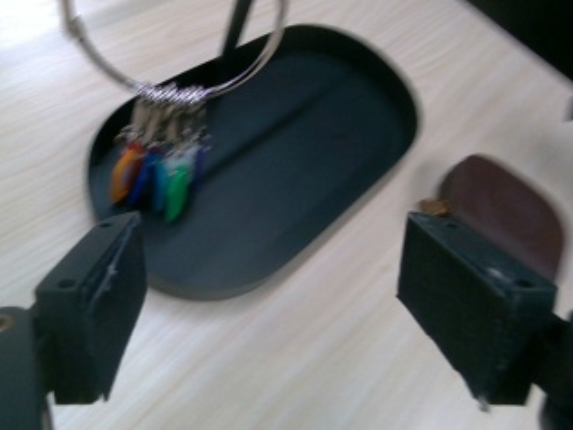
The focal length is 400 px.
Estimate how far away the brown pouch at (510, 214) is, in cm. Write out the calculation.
Real size ≈ 10.2 cm
Edge pixels: (444, 178), (562, 243)
Apparent size = √((562 - 444)² + (243 - 178)²) = 135 px
Depth = focal length · real size / apparent size = 400 · 10.2 / 135 = 30.2 cm
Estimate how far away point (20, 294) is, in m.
0.23
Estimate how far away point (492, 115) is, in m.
0.41
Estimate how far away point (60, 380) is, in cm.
7.0
